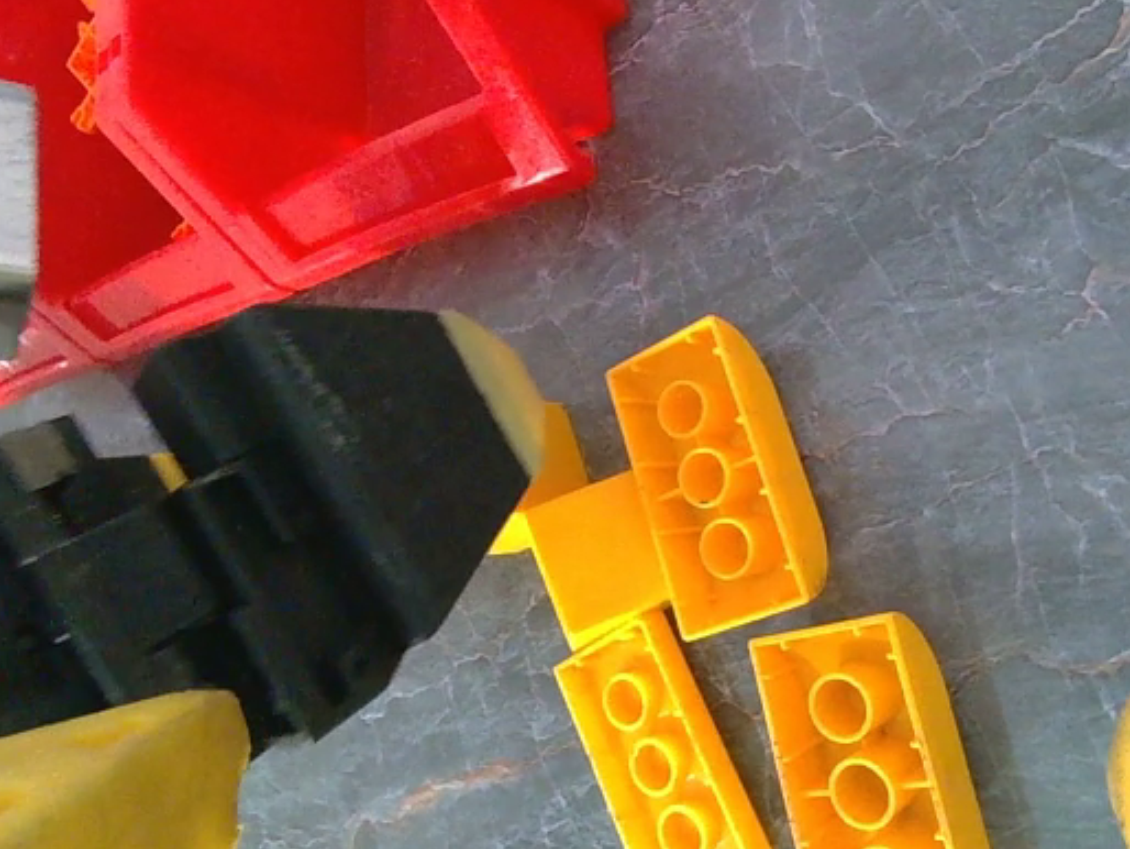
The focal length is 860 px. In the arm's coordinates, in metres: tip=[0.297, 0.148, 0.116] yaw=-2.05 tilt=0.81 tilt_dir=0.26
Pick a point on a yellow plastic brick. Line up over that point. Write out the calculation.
Yellow plastic brick: pixel (871, 764)
Where the gripper would land: (945, 633)
Offset right in the image ≈ -0.011 m
Offset up in the image ≈ -0.024 m
Image right, in the arm's axes = (cos(yaw), sin(yaw)) = (cos(-2.05), sin(-2.05)) = (-0.461, -0.887)
Image up, in the arm's axes = (-sin(yaw), cos(yaw)) = (0.887, -0.461)
Move = offset right × image right + offset up × image up = -0.011 × (-0.461, -0.887) + (-0.024) × (0.887, -0.461) = (-0.016, 0.021) m
New position = tip + move = (0.297, 0.148) + (-0.016, 0.021) = (0.281, 0.169) m
Distance to move = √((-0.016)² + 0.021²) = 0.026 m
Already lined up (within 0.02 m)? 0.026 ≥ 0.02, so no
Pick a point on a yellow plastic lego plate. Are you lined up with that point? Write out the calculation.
Yellow plastic lego plate: pixel (728, 504)
Where the gripper would land: (945, 633)
Offset right in the image ≈ -0.042 m
Offset up in the image ≈ 0.024 m
Image right, in the arm's axes = (cos(yaw), sin(yaw)) = (cos(-2.05), sin(-2.05)) = (-0.461, -0.887)
Image up, in the arm's axes = (-sin(yaw), cos(yaw)) = (0.887, -0.461)
Move = offset right × image right + offset up × image up = -0.042 × (-0.461, -0.887) + 0.024 × (0.887, -0.461) = (0.041, 0.026) m
New position = tip + move = (0.297, 0.148) + (0.041, 0.026) = (0.338, 0.174) m
Distance to move = √(0.041² + 0.026²) = 0.049 m
Lined up (within 0.02 m)? 0.049 ≥ 0.02, so no
